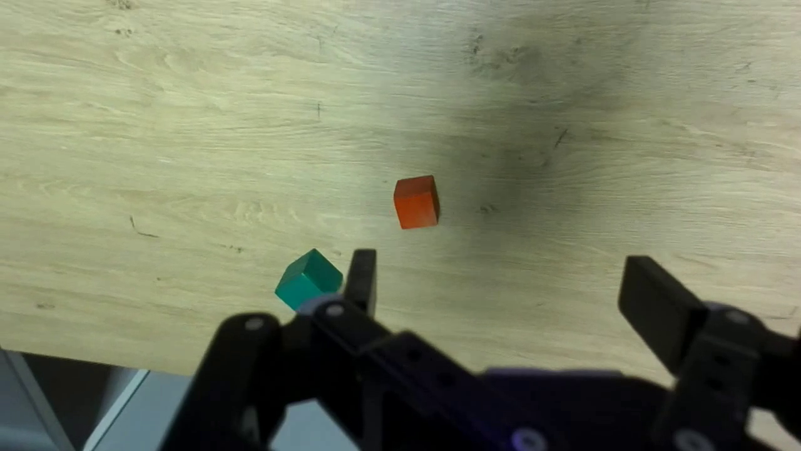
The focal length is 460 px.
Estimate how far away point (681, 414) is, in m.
0.07
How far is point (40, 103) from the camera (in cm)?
49.0
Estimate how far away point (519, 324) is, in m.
0.59
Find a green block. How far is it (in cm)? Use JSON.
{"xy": [308, 277], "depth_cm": 53.2}
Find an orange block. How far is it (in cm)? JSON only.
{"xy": [417, 204], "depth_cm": 47.2}
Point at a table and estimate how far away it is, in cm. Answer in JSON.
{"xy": [219, 125], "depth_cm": 48.2}
